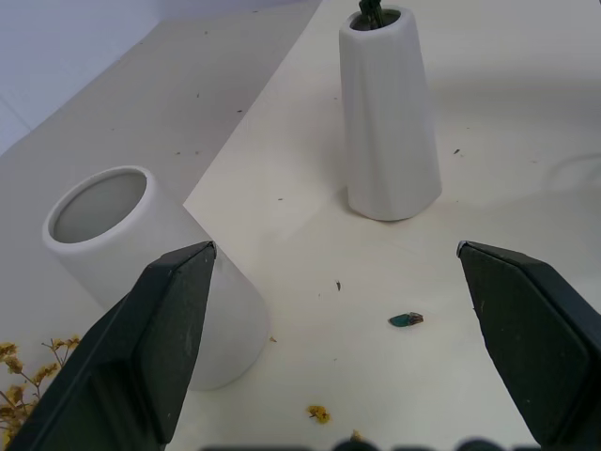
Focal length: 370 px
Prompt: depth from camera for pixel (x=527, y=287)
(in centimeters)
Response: 7.3 cm

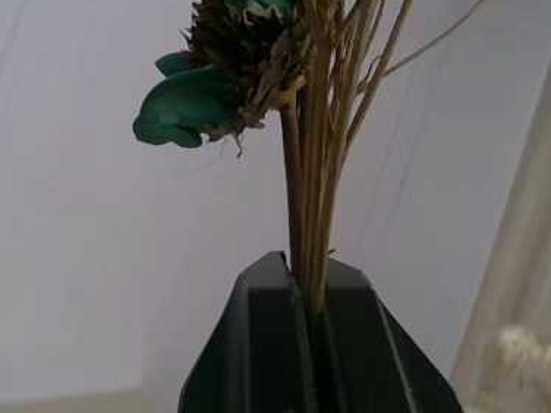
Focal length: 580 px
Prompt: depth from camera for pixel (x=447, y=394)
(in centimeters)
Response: 6.7 cm

